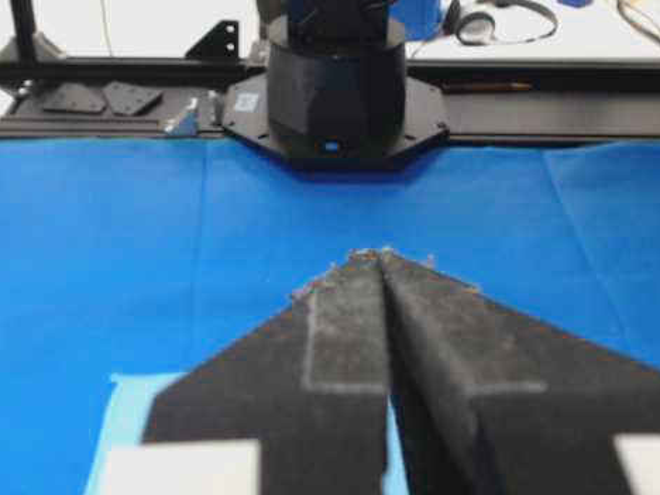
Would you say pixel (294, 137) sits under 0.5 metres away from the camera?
nope
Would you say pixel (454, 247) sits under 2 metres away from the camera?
yep
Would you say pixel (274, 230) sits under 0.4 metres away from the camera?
nope
